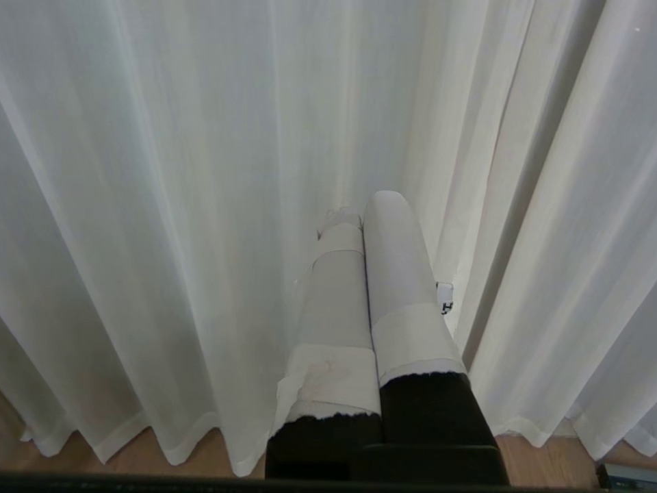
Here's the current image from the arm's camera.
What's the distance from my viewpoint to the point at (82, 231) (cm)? 69
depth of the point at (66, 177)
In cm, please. 63
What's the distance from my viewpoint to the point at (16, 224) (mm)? 699
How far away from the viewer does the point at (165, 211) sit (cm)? 60
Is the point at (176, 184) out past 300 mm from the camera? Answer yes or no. yes
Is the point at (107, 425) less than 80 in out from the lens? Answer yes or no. yes
